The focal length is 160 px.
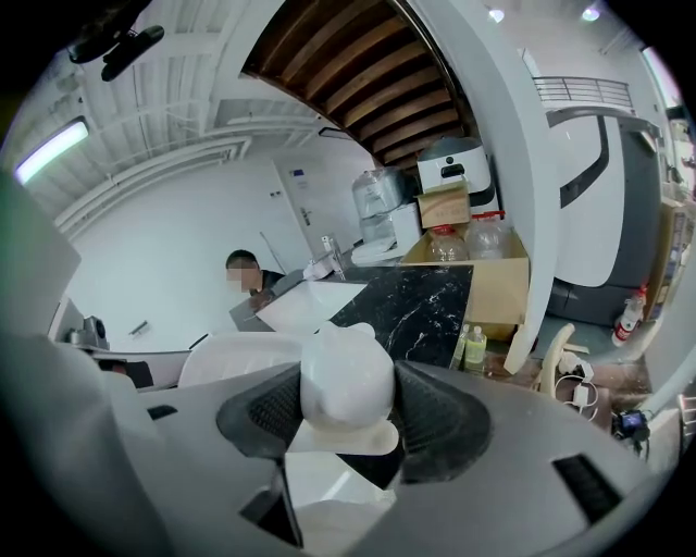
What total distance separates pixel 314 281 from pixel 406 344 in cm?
58.4

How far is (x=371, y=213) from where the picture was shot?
1607mm

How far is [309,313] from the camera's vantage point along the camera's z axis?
754mm

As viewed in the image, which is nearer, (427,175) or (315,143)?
(427,175)

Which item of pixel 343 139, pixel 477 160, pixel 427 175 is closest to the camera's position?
pixel 477 160

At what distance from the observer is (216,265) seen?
1816 mm

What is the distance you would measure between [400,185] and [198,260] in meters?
2.538

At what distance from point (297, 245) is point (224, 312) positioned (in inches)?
59.44

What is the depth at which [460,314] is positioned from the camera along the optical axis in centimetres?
27.3

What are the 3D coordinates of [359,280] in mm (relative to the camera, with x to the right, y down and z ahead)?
(28, -1, 583)

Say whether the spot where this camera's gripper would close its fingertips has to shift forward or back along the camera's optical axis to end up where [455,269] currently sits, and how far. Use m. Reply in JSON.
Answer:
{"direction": "forward", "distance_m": 0.314}

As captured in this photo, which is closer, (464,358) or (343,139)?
(464,358)

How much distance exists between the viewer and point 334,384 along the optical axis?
70 millimetres

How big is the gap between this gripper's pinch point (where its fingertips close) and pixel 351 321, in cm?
27.3

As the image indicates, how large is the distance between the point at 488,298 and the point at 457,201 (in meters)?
0.645

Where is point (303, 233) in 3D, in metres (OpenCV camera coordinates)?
(-0.821, -0.812, 2.716)

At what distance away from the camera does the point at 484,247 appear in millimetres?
766

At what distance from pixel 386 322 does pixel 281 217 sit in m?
2.637

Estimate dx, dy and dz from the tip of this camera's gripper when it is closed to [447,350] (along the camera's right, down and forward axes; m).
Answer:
(0.155, 0.056, 0.116)

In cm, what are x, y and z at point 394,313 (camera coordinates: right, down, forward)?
(9.4, 7.4, 35.0)

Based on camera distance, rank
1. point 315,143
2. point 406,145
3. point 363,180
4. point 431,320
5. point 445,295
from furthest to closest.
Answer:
1. point 315,143
2. point 406,145
3. point 363,180
4. point 445,295
5. point 431,320

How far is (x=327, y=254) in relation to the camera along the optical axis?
64.6cm

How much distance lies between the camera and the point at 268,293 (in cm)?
86.3

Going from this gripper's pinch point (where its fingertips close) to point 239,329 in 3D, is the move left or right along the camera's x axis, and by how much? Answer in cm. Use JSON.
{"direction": "left", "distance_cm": 41.7}

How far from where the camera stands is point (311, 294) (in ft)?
2.734

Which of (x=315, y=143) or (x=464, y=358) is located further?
(x=315, y=143)

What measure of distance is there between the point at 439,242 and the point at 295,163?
287.3 cm
